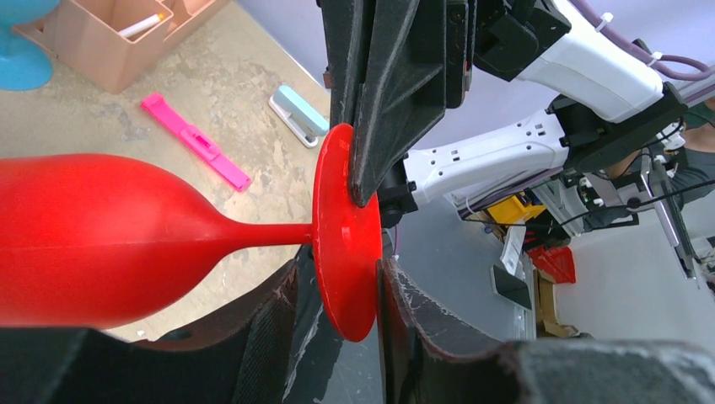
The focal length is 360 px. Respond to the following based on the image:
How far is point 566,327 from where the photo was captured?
99.07 inches

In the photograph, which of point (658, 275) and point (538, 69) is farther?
point (658, 275)

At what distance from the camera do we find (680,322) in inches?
84.71

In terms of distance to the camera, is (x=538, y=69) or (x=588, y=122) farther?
(x=588, y=122)

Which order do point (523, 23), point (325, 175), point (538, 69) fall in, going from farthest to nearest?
point (538, 69)
point (523, 23)
point (325, 175)

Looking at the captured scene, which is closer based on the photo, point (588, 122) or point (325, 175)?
point (325, 175)

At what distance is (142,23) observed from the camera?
1.363 ft

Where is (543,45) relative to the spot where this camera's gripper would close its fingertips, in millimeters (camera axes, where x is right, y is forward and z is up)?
(141, 118, 144)

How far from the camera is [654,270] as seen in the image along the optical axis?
2436 mm

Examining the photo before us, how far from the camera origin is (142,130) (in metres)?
0.431

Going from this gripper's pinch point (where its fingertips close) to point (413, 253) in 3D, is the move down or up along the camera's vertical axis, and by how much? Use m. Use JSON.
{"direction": "down", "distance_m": 0.063}

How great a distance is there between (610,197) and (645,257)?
234.7 centimetres

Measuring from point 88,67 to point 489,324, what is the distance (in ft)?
2.492

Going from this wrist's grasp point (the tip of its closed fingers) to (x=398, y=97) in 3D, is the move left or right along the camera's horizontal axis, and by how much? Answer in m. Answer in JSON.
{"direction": "right", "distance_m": 0.022}

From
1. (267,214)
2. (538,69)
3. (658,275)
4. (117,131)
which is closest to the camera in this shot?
(538,69)

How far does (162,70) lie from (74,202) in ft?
1.446

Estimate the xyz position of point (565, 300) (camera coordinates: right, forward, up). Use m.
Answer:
(1.543, 2.738, -0.727)

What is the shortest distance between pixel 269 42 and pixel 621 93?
56.3cm

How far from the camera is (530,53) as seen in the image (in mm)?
253

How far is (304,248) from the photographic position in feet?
1.679

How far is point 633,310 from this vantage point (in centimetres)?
236.4

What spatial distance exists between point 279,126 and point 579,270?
2.963 m

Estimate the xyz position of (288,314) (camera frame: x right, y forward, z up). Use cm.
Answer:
(-2.4, 11.5, -3.5)

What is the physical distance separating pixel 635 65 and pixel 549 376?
0.409 meters

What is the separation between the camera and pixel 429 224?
0.736m

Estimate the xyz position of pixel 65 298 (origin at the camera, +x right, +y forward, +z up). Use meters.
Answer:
(-0.102, 0.123, -0.032)

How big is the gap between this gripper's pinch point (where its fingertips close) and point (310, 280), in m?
0.360
